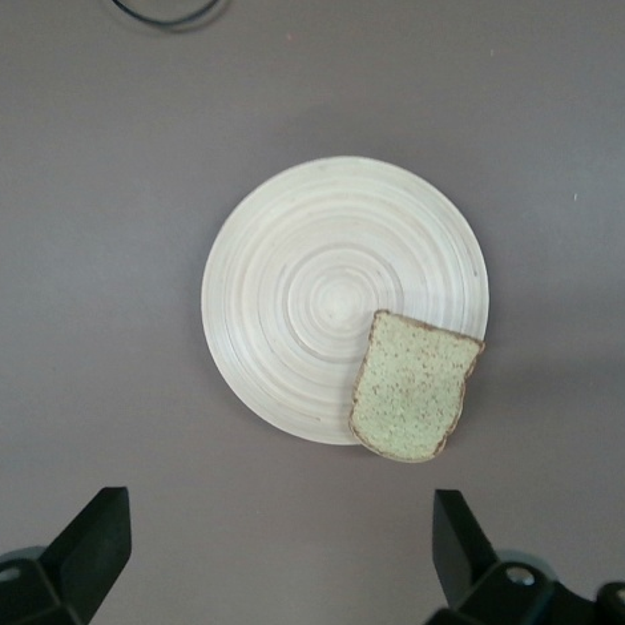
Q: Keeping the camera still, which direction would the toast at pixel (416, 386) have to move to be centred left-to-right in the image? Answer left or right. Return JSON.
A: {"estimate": "left"}
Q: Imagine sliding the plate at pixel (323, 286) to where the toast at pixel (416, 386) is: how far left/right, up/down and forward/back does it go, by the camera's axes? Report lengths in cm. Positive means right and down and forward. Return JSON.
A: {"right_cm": 9.6, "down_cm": 10.6, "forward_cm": -3.8}
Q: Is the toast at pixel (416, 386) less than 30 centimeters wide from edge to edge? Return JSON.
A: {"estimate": true}
